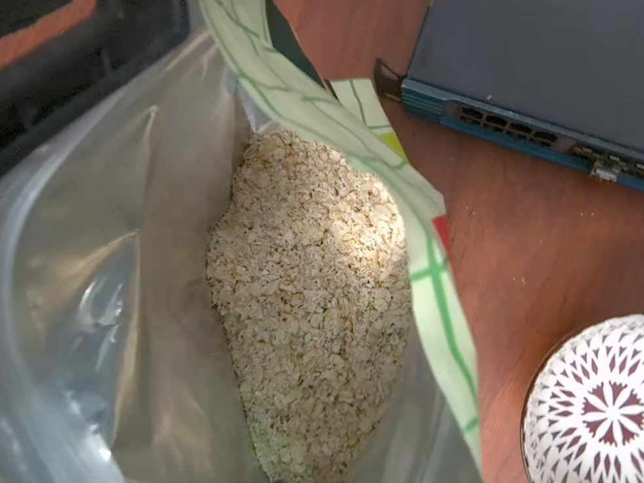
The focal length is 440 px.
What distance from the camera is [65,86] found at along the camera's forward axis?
8.2cm

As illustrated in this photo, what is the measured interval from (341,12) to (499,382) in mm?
249

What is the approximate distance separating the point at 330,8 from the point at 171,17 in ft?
0.792

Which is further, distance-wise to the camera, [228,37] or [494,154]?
[494,154]

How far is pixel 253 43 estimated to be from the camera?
0.100 meters

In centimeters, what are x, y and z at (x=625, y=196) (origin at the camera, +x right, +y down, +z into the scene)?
(18.4, -2.5, 25.3)

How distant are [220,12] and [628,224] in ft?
0.850

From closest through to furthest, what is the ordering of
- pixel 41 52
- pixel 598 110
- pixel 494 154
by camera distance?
1. pixel 41 52
2. pixel 598 110
3. pixel 494 154

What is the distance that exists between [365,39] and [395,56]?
23mm

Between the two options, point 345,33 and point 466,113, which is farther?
point 345,33

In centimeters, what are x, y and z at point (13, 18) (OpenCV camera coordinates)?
(-7.8, -5.3, 12.3)

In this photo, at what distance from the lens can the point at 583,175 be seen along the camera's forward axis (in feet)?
0.852

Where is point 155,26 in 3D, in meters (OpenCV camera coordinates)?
(-0.032, -0.039, 0.092)

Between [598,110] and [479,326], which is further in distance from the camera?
[479,326]

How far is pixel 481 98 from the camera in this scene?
236 millimetres

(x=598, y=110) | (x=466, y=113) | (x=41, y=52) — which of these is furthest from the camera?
(x=466, y=113)

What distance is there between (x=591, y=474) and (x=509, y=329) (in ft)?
0.274

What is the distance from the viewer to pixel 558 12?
230 millimetres

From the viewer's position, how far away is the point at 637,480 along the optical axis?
8.71 inches

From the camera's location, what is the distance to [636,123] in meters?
0.216

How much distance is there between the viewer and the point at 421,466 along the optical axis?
7.1 cm

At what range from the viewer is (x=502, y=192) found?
10.63 inches

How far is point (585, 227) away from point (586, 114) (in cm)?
6.8
